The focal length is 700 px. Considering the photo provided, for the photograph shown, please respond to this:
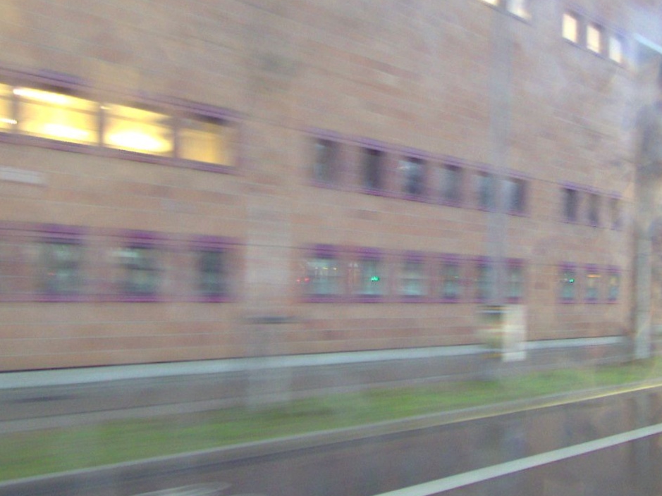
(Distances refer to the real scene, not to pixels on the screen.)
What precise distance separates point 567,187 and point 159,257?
11485 millimetres

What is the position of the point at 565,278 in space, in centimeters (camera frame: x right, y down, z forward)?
(610, 79, 1843)

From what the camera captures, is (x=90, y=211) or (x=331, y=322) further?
(x=331, y=322)

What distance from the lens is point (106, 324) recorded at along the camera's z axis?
9891mm

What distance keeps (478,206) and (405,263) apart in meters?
2.51

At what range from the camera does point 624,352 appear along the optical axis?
16377 millimetres

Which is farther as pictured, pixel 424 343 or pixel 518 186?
pixel 518 186

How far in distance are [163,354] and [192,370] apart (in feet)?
1.85

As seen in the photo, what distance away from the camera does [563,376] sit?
12315mm

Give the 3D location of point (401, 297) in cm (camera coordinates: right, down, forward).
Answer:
(140, 96, 1400)

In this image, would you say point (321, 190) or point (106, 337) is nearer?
point (106, 337)

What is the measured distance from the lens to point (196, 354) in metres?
10.9

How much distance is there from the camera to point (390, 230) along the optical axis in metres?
13.8

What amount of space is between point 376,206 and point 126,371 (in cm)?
576

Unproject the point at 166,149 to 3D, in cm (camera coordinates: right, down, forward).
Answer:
(-252, -143, 1069)

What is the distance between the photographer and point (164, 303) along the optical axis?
414 inches

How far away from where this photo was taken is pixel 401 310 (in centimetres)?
1399

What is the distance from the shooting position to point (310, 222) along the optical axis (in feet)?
40.9

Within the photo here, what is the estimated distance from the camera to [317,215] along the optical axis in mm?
12581

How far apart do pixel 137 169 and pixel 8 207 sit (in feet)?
6.39

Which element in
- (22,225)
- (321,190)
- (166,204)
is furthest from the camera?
(321,190)

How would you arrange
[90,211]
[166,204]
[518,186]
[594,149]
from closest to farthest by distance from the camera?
[90,211] < [166,204] < [518,186] < [594,149]

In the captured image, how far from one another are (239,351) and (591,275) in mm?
11795
